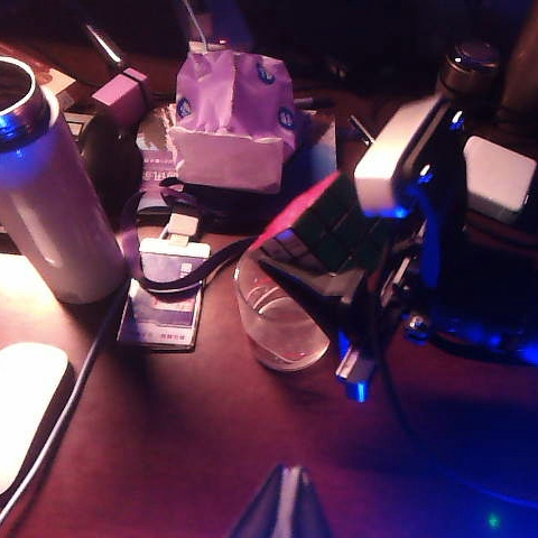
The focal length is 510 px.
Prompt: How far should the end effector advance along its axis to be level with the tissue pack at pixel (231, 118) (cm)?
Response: 38.5

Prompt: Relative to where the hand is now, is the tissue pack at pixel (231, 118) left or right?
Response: left

